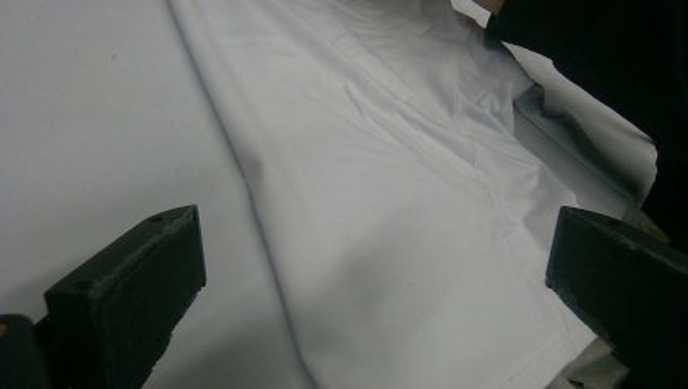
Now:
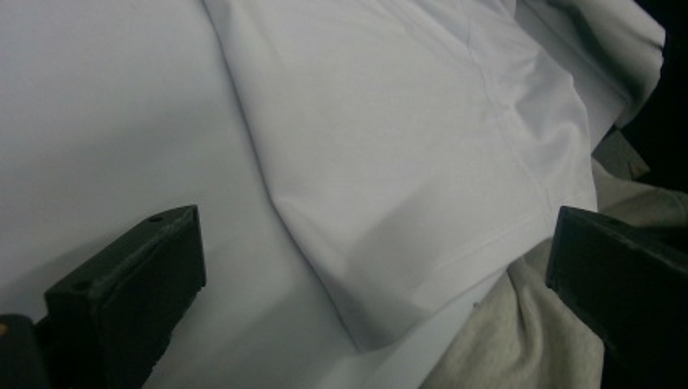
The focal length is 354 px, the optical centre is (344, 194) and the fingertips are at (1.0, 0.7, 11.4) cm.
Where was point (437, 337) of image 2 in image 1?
out of view
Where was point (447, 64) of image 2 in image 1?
[455, 186]
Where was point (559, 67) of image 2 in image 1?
[559, 182]
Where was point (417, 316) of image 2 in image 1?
out of view
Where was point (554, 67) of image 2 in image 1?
[555, 181]
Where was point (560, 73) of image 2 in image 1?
[562, 188]
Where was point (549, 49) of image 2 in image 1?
[548, 162]
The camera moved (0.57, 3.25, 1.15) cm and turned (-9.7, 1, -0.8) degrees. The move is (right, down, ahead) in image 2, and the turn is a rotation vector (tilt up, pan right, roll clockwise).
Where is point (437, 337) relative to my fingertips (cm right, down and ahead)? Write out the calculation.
Same point in image 1: out of view, so can't triangulate
Estimated depth: about 13.0 cm
Right of the camera = (x - centre x) * depth / focal length = (437 - 344) * 13.0 / 354 = 3.4 cm
Down from the camera = (y - centre y) * depth / focal length = (337 - 194) * 13.0 / 354 = 5.3 cm
Offset = (right, down, depth) - fingertips = (3.4, 5.3, 13.0) - (1.0, 0.7, 11.4) = (2.4, 4.6, 1.6) cm
Is that point where the fingertips would close? no
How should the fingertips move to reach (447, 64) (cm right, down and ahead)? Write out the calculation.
Same point in image 1: (455, 186)
Lens distortion: small
Corrected for the turn = (455, 186) rotated by (9.7, -1, 0.8) degrees = (451, 127)
Shift in y = 127 - 64 = 63 px
Pixels from centre = 127 - 194 = -67 px
Depth = (focal length * move down - pixels from centre * move ahead) / shift = (354 * 3.25 - (-67) * 1.15) / 63 = (1150.5 - (-77.05)) / 63 = 1227.55 / 63 = 19.5 cm
Right of the camera = (x - centre x) * depth / focal length = (447 - 344) * 19.5 / 354 = 5.7 cm
Down from the camera = (y - centre y) * depth / focal length = (64 - 194) * 19.5 / 354 = -7.2 cm
Offset = (right, down, depth) - fingertips = (5.7, -7.2, 19.5) - (1.0, 0.7, 11.4) = (4.7, -7.9, 8.1) cm
Is that point where the fingertips would close? no
